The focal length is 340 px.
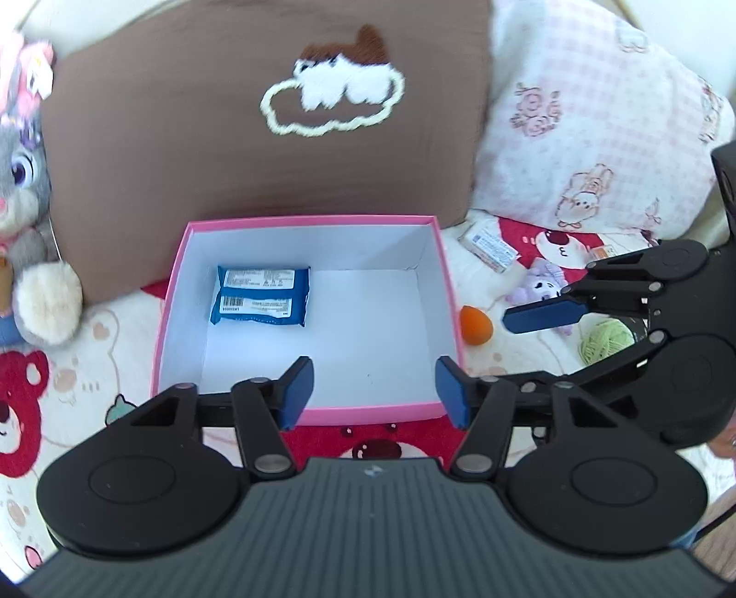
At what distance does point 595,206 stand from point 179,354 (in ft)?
2.12

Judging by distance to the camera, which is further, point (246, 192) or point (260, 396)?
point (246, 192)

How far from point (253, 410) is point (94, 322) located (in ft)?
1.56

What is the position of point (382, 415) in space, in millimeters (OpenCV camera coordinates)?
(11, 118, 298)

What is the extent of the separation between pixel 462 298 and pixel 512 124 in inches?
9.72

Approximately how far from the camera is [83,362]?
34.2 centimetres

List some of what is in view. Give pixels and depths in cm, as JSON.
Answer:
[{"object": "pink box", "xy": [170, 295], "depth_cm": 30.6}, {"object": "orange sponge", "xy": [476, 324], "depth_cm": 39.8}]

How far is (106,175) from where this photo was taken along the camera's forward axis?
0.30m

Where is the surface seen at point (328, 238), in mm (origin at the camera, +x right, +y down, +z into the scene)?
(-48, -54, 389)

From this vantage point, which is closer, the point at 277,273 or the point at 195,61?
the point at 195,61

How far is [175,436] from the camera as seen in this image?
62mm

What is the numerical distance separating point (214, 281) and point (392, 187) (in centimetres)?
25.6

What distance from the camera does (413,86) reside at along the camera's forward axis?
322 mm

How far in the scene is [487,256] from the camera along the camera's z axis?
46.8cm

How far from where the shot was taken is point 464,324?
15.97 inches

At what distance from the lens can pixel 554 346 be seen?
1.360 ft

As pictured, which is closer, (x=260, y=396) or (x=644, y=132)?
(x=260, y=396)

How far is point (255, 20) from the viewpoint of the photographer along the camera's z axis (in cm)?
25.6
